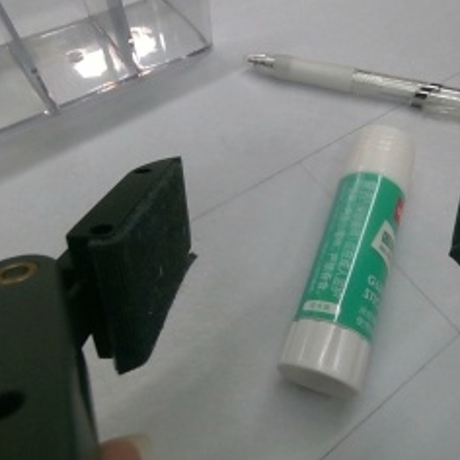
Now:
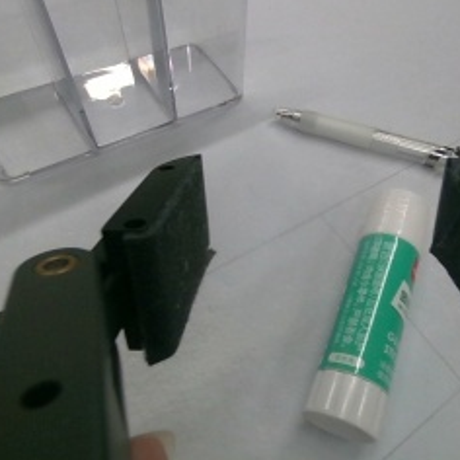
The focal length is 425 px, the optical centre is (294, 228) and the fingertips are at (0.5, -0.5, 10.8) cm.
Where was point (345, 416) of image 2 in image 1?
[322, 367]
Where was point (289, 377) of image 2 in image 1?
[265, 332]
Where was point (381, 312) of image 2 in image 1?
[361, 256]
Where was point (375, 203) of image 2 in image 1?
[355, 143]
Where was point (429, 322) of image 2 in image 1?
[418, 268]
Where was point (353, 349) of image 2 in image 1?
[329, 296]
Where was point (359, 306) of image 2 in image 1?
[336, 250]
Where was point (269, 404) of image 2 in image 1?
[244, 362]
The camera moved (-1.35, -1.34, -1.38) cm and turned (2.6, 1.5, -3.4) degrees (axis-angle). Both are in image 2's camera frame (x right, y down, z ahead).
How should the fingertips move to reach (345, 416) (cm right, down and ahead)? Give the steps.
Same point in image 1: (322, 367)
Lens distortion: small
With the camera's turn undone = (322, 367) rotated by (-2.6, -1.5, 3.4) degrees = (302, 390)
Parallax in x = 302 - 345 = -43 px
Pixels from centre = 302 - 294 = 8 px
Depth = (focal length * move right - pixels from centre * move ahead) / parallax = (425 * (-1.35) - 8 * (-1.38)) / (-43) = (-573.75 - (-11.04)) / (-43) = -562.71 / (-43) = 13.1 cm
Right of the camera = (x - centre x) * depth / focal length = (345 - 294) * 13.1 / 425 = 1.6 cm
Down from the camera = (y - centre y) * depth / focal length = (416 - 228) * 13.1 / 425 = 5.8 cm
Offset = (right, down, depth) - fingertips = (1.6, 5.8, 13.1) - (0.5, -0.5, 10.8) = (1.1, 6.3, 2.3) cm
Would closing now pinch that exact spot? no
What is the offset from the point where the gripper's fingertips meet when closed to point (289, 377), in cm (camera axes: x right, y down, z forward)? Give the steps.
Same point in image 1: (265, 332)
Lens distortion: small
With the camera's turn undone = (265, 332) rotated by (-2.6, -1.5, 3.4) degrees = (247, 351)
Parallax in x = 247 - 289 = -42 px
Pixels from centre = 247 - 294 = -47 px
Depth = (focal length * move right - pixels from centre * move ahead) / parallax = (425 * (-1.35) - (-47) * (-1.38)) / (-42) = (-573.75 - 64.86) / (-42) = -638.61 / (-42) = 15.2 cm
Right of the camera = (x - centre x) * depth / focal length = (289 - 294) * 15.2 / 425 = -0.2 cm
Down from the camera = (y - centre y) * depth / focal length = (377 - 228) * 15.2 / 425 = 5.3 cm
Offset = (right, down, depth) - fingertips = (-0.2, 5.3, 15.2) - (0.5, -0.5, 10.8) = (-0.7, 5.8, 4.4) cm
Would closing now pinch that exact spot? no
